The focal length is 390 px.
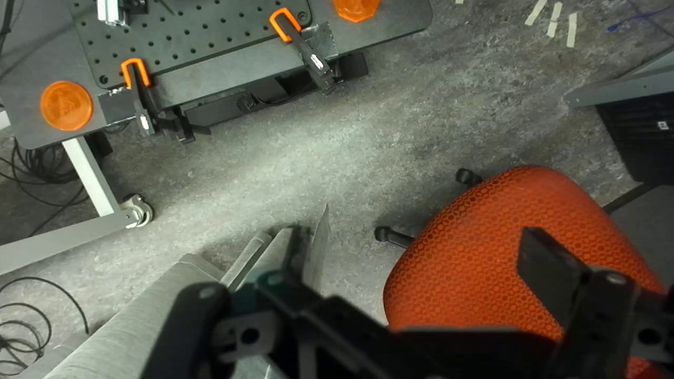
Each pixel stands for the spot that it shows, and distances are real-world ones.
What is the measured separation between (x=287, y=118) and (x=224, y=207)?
0.416 meters

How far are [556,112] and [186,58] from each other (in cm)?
139.0

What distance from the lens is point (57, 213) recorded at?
1488 mm

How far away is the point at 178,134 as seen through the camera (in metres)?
0.606

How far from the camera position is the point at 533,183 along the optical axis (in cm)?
84.2

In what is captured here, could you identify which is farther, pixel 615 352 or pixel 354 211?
pixel 354 211

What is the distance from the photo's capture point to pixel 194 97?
1.842ft

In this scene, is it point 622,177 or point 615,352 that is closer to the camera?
point 615,352

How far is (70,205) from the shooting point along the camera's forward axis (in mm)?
1486

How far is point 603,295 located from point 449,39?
149.6cm

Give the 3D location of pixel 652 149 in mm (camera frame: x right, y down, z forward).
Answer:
(1073, -139, 1325)

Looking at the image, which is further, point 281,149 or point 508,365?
point 281,149

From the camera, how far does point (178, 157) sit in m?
1.466

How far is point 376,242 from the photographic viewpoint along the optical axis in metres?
1.480

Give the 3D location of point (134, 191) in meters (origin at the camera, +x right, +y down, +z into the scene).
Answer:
(-0.781, 0.004, 1.474)

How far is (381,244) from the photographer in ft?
4.851

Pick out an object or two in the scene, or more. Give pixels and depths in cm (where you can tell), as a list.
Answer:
- orange chair (501, 226): 83.2 cm
- black perforated table (194, 31): 54.2 cm
- curtain (152, 310)

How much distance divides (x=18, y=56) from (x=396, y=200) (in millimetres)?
1169
